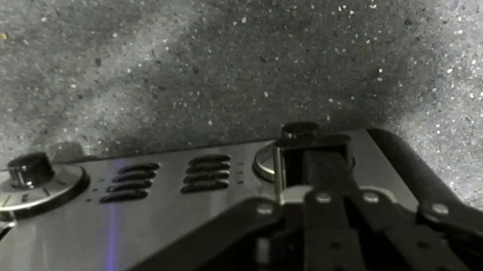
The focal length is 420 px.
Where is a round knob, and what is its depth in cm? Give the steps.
Location: (30, 179)
Edge pixels: (25, 155), (36, 187)
Apparent size = sqrt((36 - 25)^2 + (187 - 155)^2) = 34 px
Physical size ≈ 1.7 cm
Distance = focal length * physical size / apparent size = 420 * 1.7 / 34 = 21.0 cm
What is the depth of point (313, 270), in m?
0.089
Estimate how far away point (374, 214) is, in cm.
11.9
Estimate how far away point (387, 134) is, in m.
0.230
